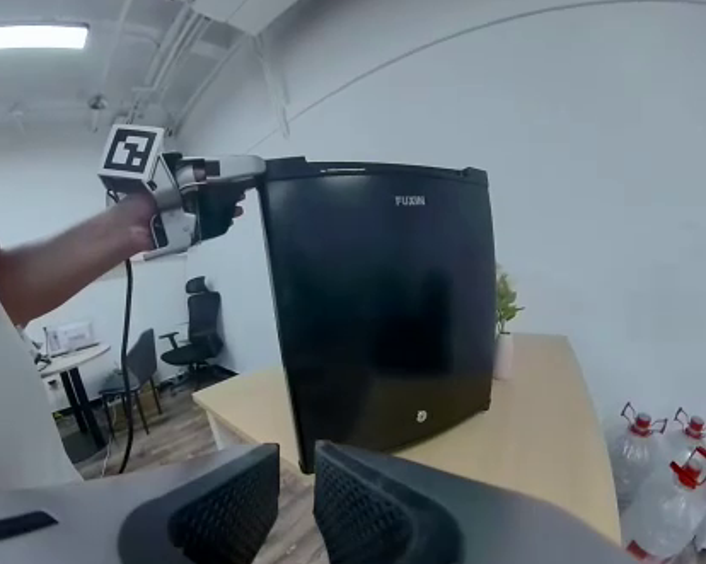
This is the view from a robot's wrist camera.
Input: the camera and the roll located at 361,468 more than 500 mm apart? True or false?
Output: This photo doesn't show any roll.
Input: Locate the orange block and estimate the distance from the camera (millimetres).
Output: I can't answer that: there isn't an orange block in the photo.
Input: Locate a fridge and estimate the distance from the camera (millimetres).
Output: 382,305, 367 mm
